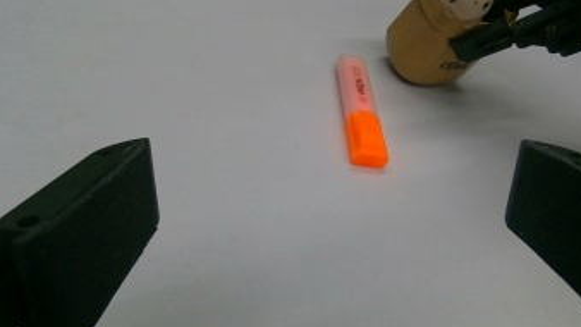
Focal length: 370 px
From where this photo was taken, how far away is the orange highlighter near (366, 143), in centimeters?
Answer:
24.5 cm.
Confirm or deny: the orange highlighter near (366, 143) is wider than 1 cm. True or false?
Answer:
True.
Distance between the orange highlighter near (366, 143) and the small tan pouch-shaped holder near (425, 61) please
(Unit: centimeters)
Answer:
11.8 cm.
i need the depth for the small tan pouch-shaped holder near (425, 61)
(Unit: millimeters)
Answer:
316 mm.
